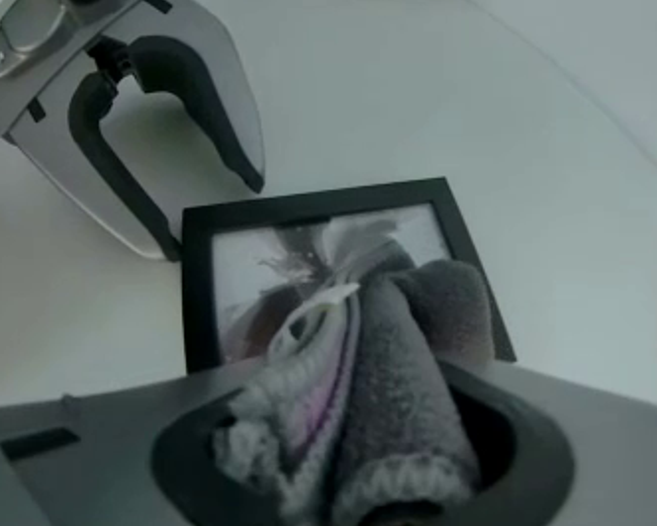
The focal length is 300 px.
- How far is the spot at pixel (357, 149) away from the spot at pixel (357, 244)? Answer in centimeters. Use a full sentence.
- In the real scene, the spot at pixel (357, 149) and the spot at pixel (357, 244) are separated by 7.1 centimetres, point to point.
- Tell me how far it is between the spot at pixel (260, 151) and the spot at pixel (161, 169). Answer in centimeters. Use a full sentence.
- The real-world distance between the spot at pixel (260, 151) and the spot at pixel (161, 169) is approximately 7.6 centimetres.
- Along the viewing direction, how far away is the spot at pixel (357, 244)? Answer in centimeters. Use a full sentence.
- From where the picture was taken, the spot at pixel (357, 244) is about 16.0 centimetres away.
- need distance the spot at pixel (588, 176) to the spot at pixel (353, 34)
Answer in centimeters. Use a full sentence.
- From the spot at pixel (588, 176) to the spot at pixel (353, 34) it is 26.1 centimetres.
